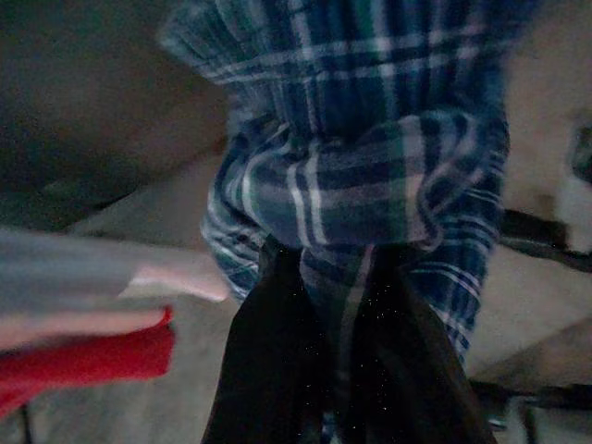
### What is the depth value of the plaid cloth located at (352, 212)? Reply in plain English.
I'd estimate 2.3 inches.

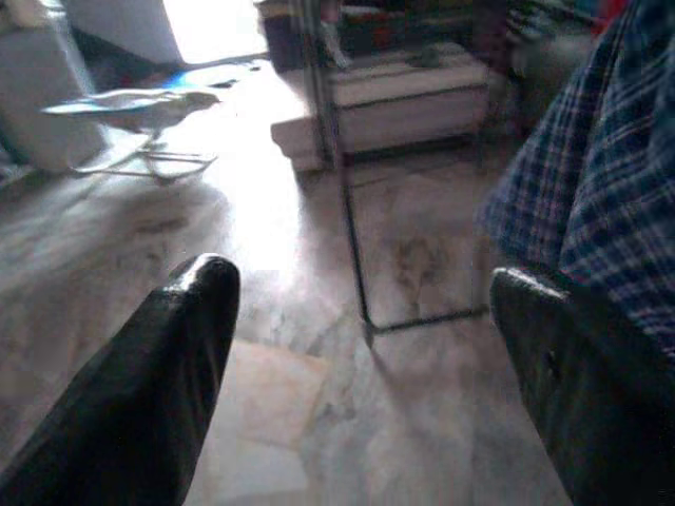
### What is the depth value of the point at (459, 425)? Reply in plain English.
I'd estimate 29.8 inches.

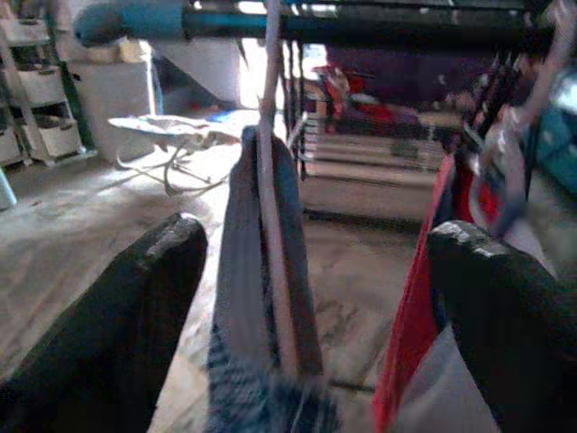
### What is the depth value of the point at (193, 393)? Reply in plain English.
I'd estimate 34.4 inches.

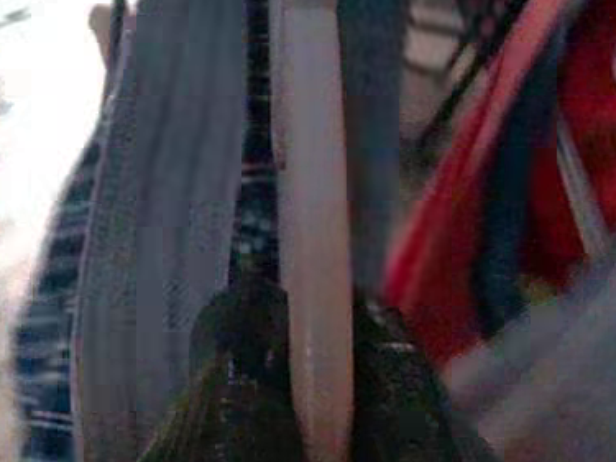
### What is the depth value of the point at (262, 157)? Reply in plain English.
I'd estimate 5.1 inches.

